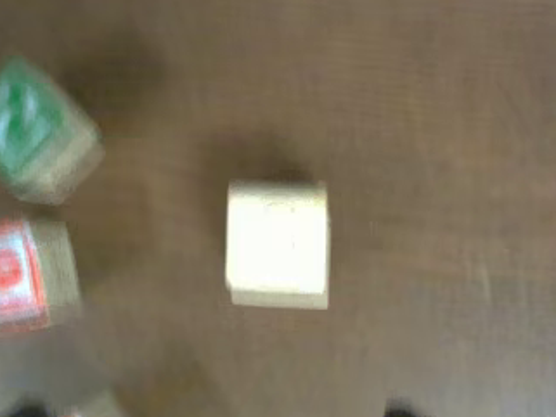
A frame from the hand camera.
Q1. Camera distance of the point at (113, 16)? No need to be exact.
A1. In this image, the depth of the point at (113, 16) is roughly 222 mm.

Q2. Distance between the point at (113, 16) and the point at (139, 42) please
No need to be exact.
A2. Between the point at (113, 16) and the point at (139, 42), the distance is 16 mm.

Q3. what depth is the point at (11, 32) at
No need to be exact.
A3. The depth of the point at (11, 32) is 224 mm.

